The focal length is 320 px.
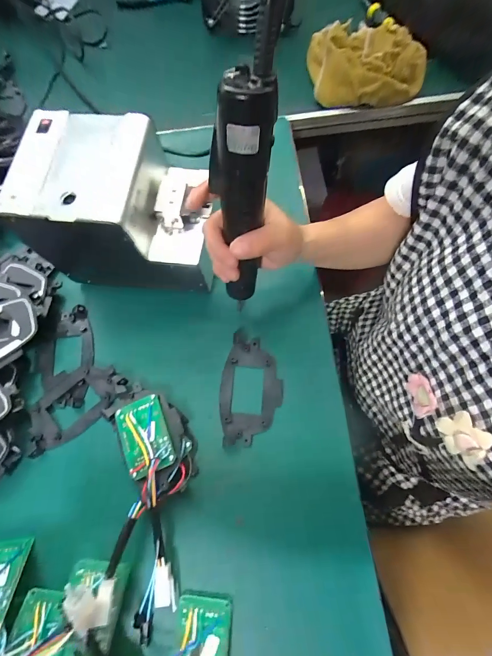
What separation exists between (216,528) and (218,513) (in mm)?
14

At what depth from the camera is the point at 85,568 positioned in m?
0.303

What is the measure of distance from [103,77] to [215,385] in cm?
66.3

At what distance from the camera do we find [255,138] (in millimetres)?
200

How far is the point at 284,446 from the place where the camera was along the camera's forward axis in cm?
38.1

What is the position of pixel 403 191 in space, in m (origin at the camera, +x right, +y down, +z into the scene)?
(0.164, -0.142, 0.330)

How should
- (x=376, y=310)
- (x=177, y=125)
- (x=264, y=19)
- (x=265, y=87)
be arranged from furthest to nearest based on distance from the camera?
1. (x=177, y=125)
2. (x=264, y=19)
3. (x=376, y=310)
4. (x=265, y=87)

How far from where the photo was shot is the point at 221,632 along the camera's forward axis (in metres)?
0.290

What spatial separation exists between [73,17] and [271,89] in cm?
61.5

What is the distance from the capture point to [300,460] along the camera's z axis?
373mm

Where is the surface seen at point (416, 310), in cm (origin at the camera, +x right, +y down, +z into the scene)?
(15.3, -1.6, 28.4)

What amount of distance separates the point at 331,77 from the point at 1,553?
2.332 feet

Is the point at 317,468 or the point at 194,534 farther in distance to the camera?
the point at 317,468

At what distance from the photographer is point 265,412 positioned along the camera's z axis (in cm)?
35.6

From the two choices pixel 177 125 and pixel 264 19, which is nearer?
pixel 264 19

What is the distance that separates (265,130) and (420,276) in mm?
186

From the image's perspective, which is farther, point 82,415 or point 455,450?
point 82,415

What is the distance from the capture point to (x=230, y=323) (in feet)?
1.287

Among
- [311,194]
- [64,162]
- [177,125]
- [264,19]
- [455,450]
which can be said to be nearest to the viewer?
[455,450]

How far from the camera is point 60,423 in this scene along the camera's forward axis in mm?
361

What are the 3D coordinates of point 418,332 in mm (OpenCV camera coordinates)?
(154, 4, 283)

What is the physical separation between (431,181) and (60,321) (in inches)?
16.97

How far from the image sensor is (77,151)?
32.7 centimetres
